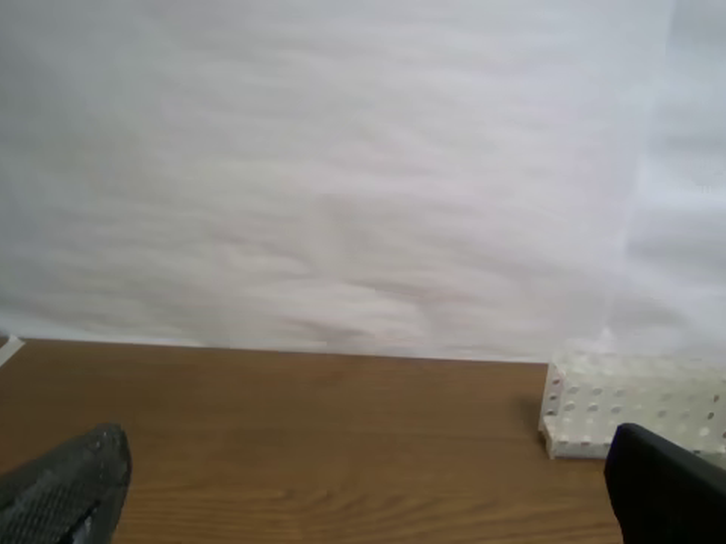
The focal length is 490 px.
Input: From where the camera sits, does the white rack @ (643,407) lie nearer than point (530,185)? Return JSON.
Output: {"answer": true}
